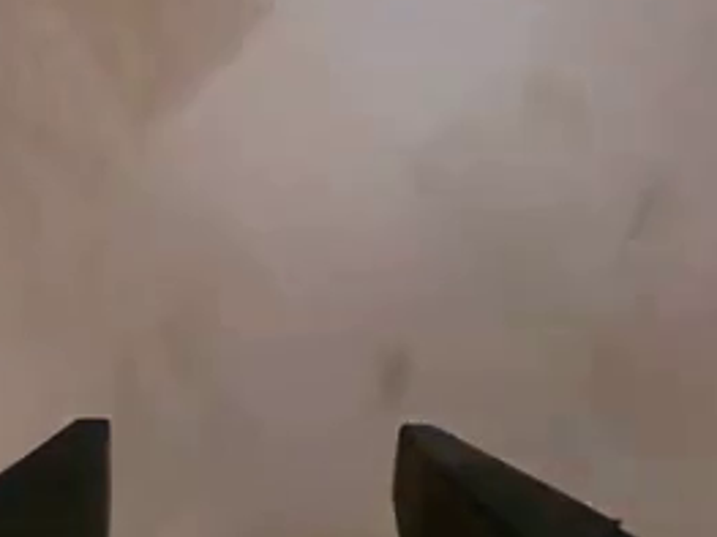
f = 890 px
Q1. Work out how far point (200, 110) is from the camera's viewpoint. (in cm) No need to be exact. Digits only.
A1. 24

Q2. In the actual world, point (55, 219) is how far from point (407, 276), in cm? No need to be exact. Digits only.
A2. 10

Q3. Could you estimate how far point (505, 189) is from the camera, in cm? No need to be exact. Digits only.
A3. 23

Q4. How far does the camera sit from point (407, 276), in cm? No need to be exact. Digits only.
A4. 23

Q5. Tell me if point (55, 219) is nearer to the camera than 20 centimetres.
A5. No

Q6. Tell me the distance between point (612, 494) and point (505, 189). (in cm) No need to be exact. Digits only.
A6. 8

